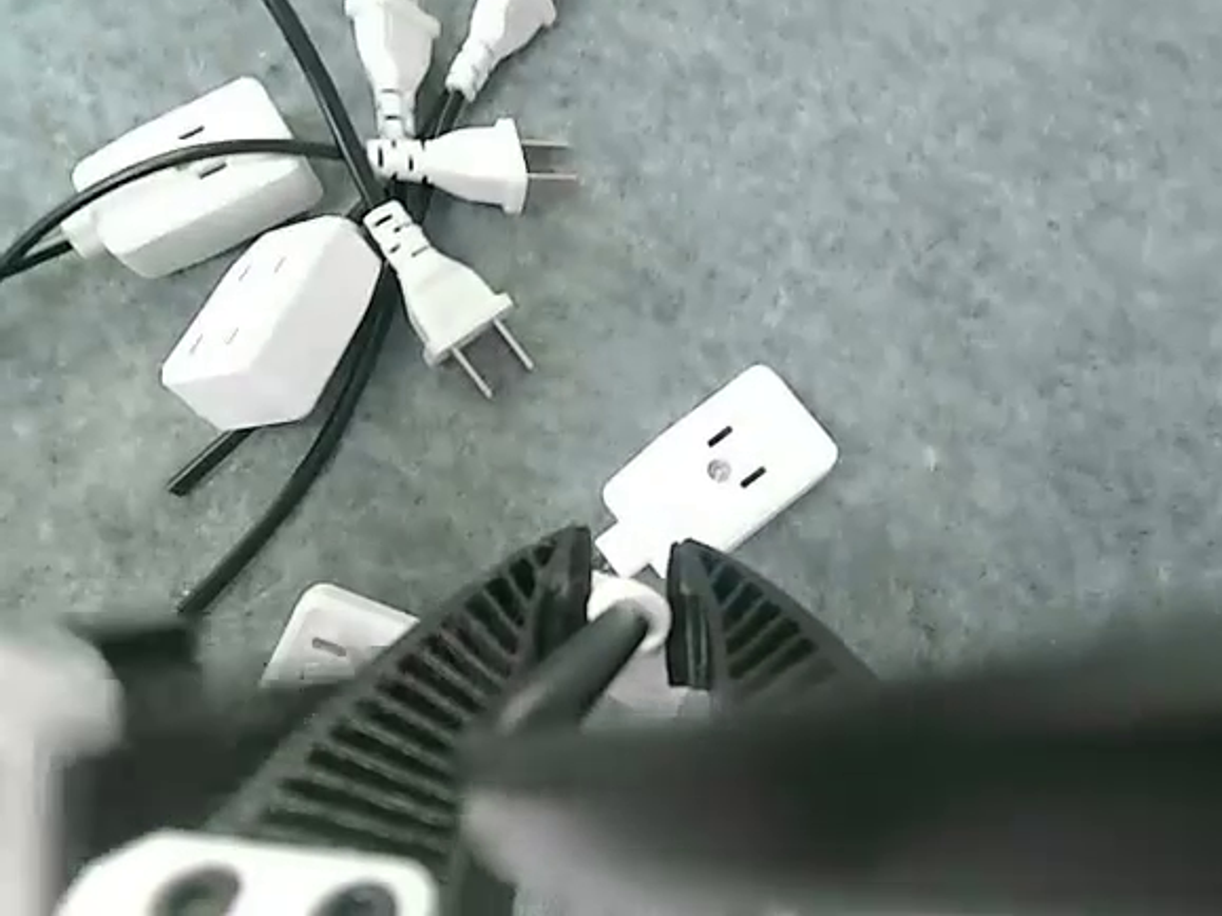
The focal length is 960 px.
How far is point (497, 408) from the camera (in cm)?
24.2
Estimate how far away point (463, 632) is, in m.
0.11
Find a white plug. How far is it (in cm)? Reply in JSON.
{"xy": [256, 357], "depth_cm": 20.0}
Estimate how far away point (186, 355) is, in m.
0.21
